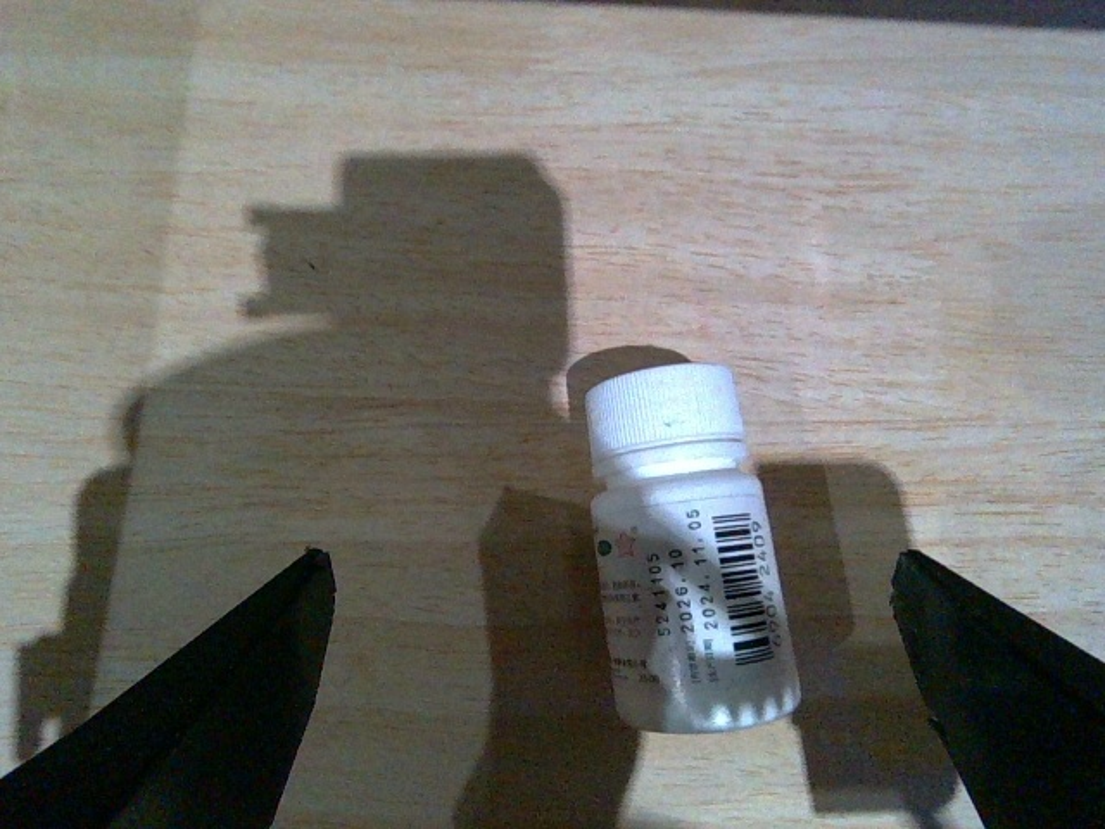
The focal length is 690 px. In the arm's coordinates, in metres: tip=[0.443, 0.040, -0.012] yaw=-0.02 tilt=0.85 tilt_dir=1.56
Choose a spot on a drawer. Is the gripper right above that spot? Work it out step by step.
Drawer: at (344, 261)
Going straight down, the gripper lands at: (601, 584)
Offset right in the image ≈ -0.052 m
Offset up in the image ≈ 0.066 m
Image right, in the arm's axes = (cos(yaw), sin(yaw)) = (cos(-0.02), sin(-0.02)) = (1.000, -0.020)
Image up, in the arm's axes = (-sin(yaw), cos(yaw)) = (0.020, 1.000)
Move = offset right × image right + offset up × image up = -0.052 × (1.000, -0.020) + 0.066 × (0.020, 1.000) = (-0.051, 0.067) m
Target = tip + move = (0.443, 0.040) + (-0.051, 0.067) = (0.392, 0.107) m
Distance to move = √((-0.051)² + 0.067²) = 0.084 m
Lined up (within 0.02 m)? 0.084 ≥ 0.02, so no
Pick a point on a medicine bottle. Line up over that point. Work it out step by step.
Medicine bottle: at (691, 589)
Going straight down, the gripper lands at: (601, 584)
Offset right in the image ≈ 0.013 m
Offset up in the image ≈ -0.001 m
Image right, in the arm's axes = (cos(yaw), sin(yaw)) = (cos(-0.02), sin(-0.02)) = (1.000, -0.020)
Image up, in the arm's axes = (-sin(yaw), cos(yaw)) = (0.020, 1.000)
Move = offset right × image right + offset up × image up = 0.013 × (1.000, -0.020) + (-0.001) × (0.020, 1.000) = (0.013, -0.001) m
Target = tip + move = (0.443, 0.040) + (0.013, -0.001) = (0.456, 0.039) m
Distance to move = √(0.013² + (-0.001)²) = 0.013 m
Lined up already (within 0.02 m)? 0.013 < 0.02, so yes
